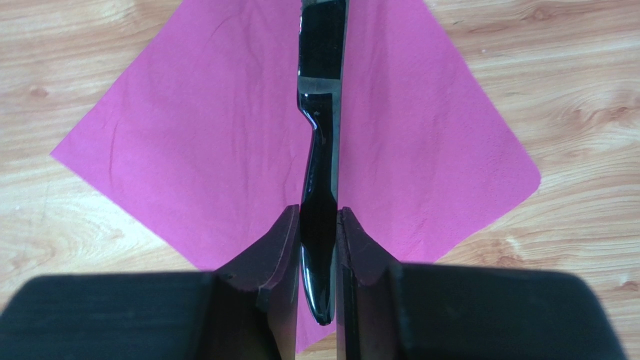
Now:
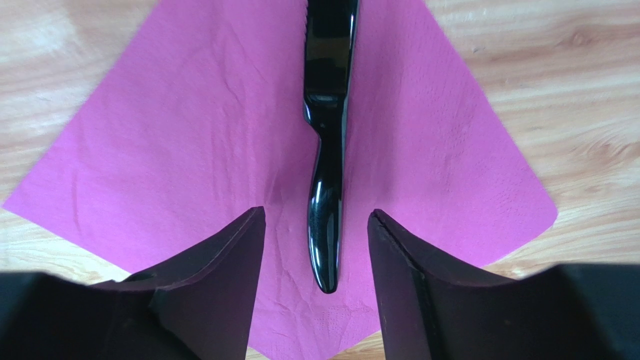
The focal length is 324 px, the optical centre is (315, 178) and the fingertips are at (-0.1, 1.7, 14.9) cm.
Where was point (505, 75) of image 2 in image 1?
[481, 44]
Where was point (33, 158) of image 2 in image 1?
[83, 112]
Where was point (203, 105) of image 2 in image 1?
[229, 66]
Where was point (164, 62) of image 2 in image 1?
[200, 28]
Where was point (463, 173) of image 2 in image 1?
[451, 133]
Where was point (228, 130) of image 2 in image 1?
[248, 89]
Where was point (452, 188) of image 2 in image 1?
[442, 147]
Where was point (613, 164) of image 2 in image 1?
[587, 129]
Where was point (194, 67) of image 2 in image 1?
[224, 32]
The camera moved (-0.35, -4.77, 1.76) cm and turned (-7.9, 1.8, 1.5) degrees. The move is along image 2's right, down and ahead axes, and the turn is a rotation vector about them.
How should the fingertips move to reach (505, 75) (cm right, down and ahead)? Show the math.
Match in image 1: (481, 44)
Lens distortion: small
Corrected for the turn = (481, 44) rotated by (7.9, -1.8, -1.5) degrees = (475, -14)
Shift in y = -14 − 75 = -89 px
Pixels from centre = -14 − 178 = -192 px
Depth = (focal length × move down − pixels from centre × move ahead) / shift = (324 × (-4.77) − (-192) × 1.76) / (-89) = (-1545.48 − (-337.92)) / (-89) = -1207.56 / (-89) = 13.6 cm
Right of the camera = (x − centre x) × depth / focal length = (505 − 315) × 13.6 / 324 = 8.0 cm
Down from the camera = (y − centre y) × depth / focal length = (75 − 178) × 13.6 / 324 = -4.3 cm
From the fingertips = (right, down, depth) − fingertips = (8.0, -4.3, 13.6) − (-0.1, 1.7, 14.9) = (8.1, -6.0, -1.3) cm
Between the fingers? no
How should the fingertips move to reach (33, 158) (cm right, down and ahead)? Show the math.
Match in image 1: (83, 112)
Lens distortion: small
Corrected for the turn = (83, 112) rotated by (7.9, -1.8, -1.5) degrees = (56, 68)
Shift in y = 68 − 158 = -90 px
Pixels from centre = 68 − 178 = -110 px
Depth = (focal length × move down − pixels from centre × move ahead) / shift = (324 × (-4.77) − (-110) × 1.76) / (-90) = (-1545.48 − (-193.6)) / (-90) = -1351.88 / (-90) = 15.0 cm
Right of the camera ≈ -13.3 cm
Down from the camera ≈ -1.0 cm
From the fingertips = (right, down, depth) − fingertips = (-13.3, -1.0, 15.0) − (-0.1, 1.7, 14.9) = (-13.2, -2.7, 0.1) cm
Between the fingers? no
